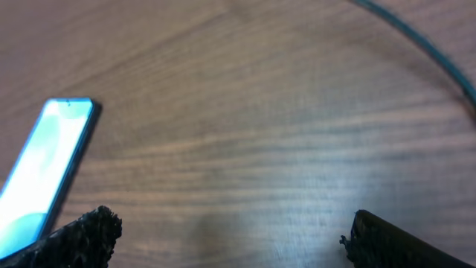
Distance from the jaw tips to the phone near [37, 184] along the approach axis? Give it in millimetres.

94 millimetres ahead.

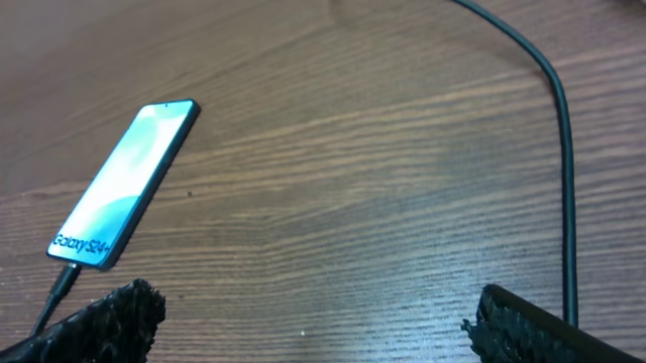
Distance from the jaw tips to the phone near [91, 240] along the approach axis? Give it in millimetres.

127 millimetres ahead.

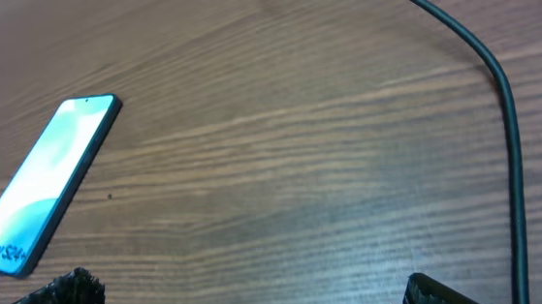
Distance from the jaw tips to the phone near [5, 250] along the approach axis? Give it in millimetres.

105 millimetres ahead.

